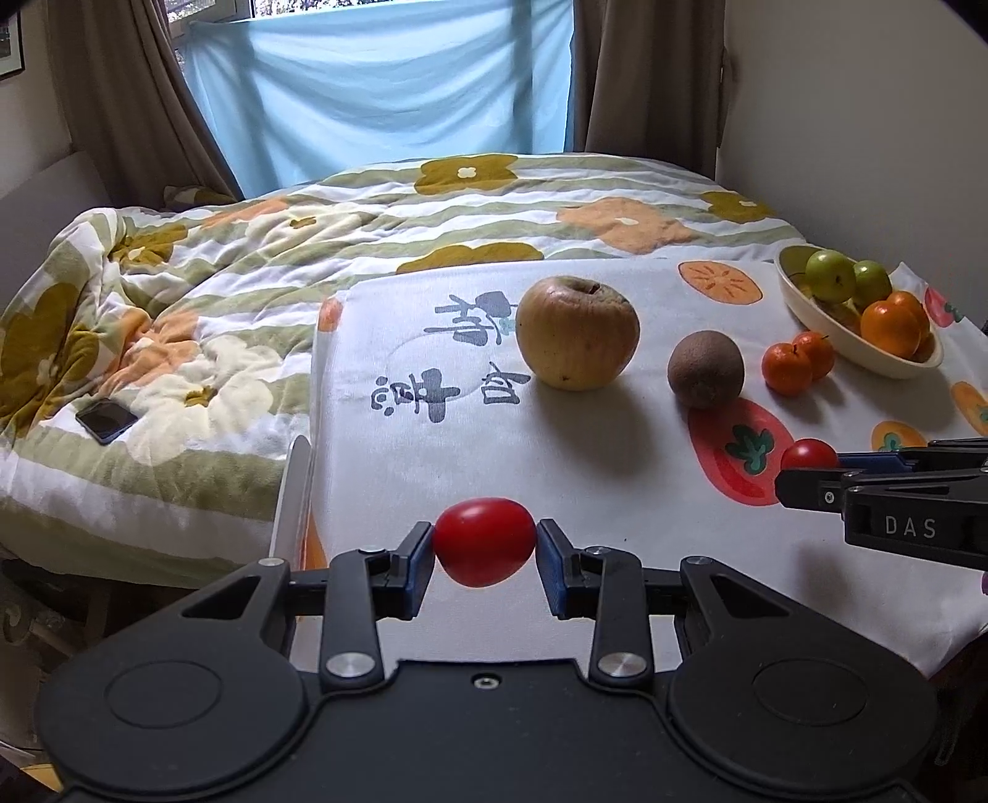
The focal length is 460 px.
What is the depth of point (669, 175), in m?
1.121
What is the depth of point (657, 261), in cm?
40.3
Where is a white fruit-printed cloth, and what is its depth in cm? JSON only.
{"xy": [395, 445], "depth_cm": 25.8}
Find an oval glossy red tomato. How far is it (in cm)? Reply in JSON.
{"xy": [483, 541], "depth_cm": 13.6}
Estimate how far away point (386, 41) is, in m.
1.080
